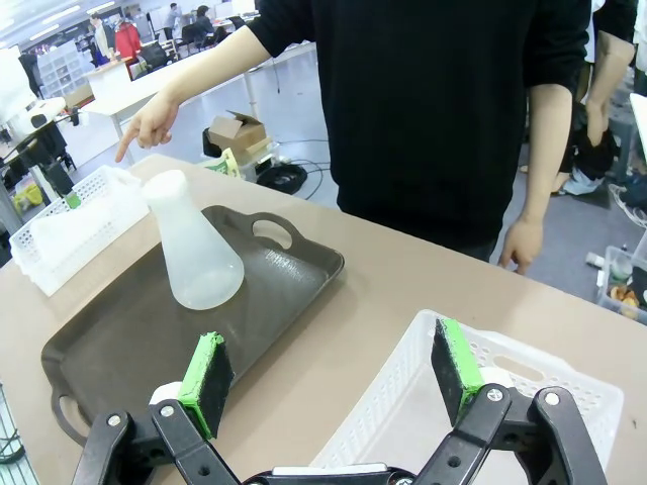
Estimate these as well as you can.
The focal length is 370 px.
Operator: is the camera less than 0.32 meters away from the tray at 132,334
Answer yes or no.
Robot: no
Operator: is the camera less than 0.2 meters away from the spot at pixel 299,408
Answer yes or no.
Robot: no
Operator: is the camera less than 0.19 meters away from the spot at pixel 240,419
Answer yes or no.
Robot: no
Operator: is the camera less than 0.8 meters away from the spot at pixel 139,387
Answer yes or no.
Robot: yes
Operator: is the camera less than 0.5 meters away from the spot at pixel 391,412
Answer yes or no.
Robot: yes
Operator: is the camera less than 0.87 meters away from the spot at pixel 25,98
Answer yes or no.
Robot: yes
